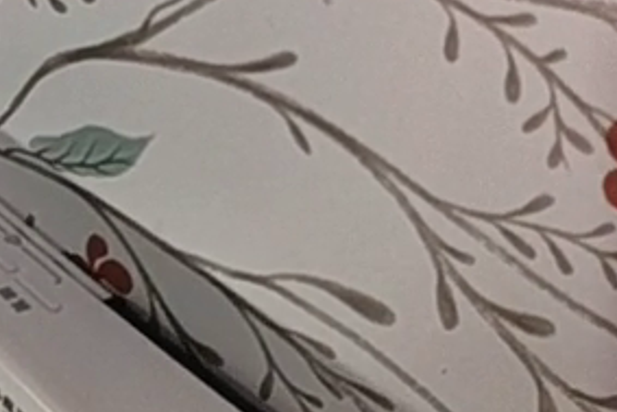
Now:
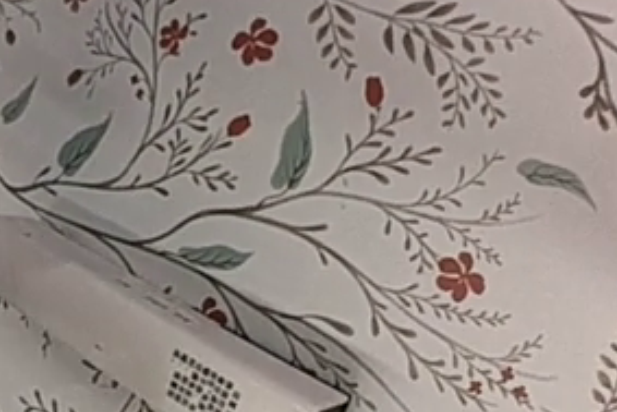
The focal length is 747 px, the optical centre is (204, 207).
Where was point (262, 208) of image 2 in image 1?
[152, 33]
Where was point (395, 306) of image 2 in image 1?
[495, 253]
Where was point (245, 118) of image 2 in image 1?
out of view
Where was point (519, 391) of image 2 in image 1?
out of view
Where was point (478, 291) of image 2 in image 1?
out of view
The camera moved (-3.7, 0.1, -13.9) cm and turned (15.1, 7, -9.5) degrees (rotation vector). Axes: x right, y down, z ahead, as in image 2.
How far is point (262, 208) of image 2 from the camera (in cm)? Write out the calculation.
Same point in image 1: (152, 33)
Lens distortion: small
With the camera's turn undone = (152, 33) rotated by (-15.1, -7, 9.5) degrees = (75, 218)
Parallax in x = 75 - 262 = -187 px
Pixels from centre = 75 - 204 = -129 px
Depth = (focal length × move right - pixels from centre × move ahead) / parallax = (747 × (-3.7) - (-129) × (-13.9)) / (-187) = (-2763.9 - 1793.1) / (-187) = -4557 / (-187) = 24.4 cm
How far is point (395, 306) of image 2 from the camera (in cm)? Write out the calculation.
Same point in image 1: (495, 253)
Lens distortion: too large to triangulate
Depth by eye ≈ 21.5 cm
